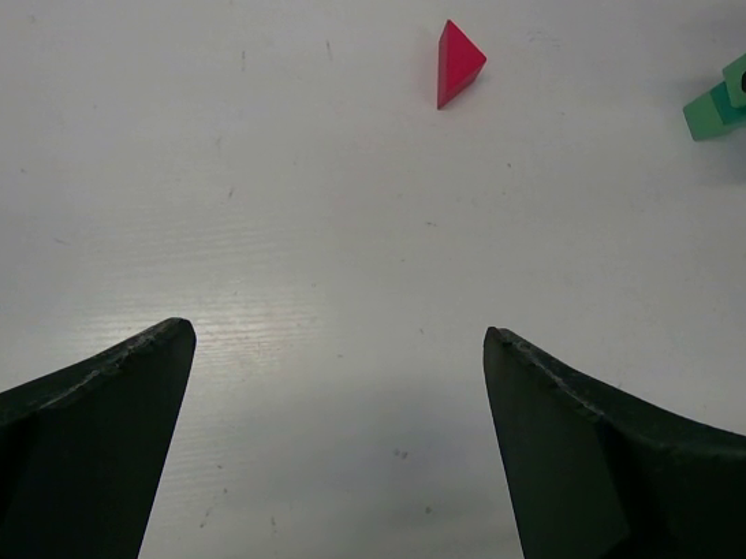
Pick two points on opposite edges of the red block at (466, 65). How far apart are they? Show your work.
True span ≈ 3.1 cm
Opposite edges: (439, 64), (483, 66)
Apparent span = √((483 − 439)² + (66 − 64)²) = 44 px
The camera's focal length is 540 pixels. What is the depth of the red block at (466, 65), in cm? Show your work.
Depth = focal length × true span / apparent span = 540 × 3.1 / 44 = 38.0 cm
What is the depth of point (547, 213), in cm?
39.8
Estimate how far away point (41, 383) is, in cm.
9.8
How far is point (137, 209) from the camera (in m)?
0.365
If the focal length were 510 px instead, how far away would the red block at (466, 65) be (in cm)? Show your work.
Depth = focal length × true span / apparent span = 510 × 3.1 / 44 = 35.9 cm
